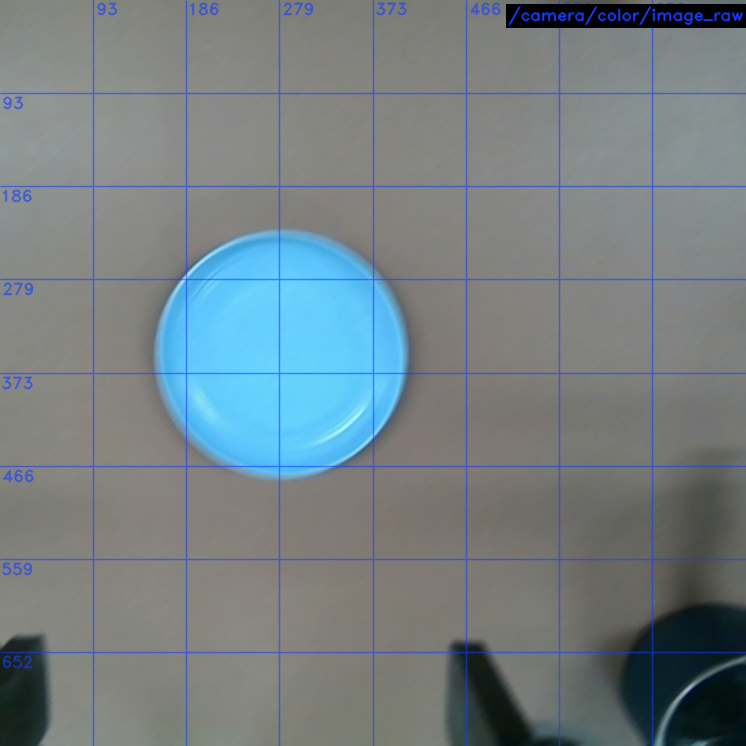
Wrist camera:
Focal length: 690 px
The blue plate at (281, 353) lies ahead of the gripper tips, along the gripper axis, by 16.2 inches.
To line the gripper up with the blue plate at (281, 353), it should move 0.0 inches to the right and 2.3 inches up.
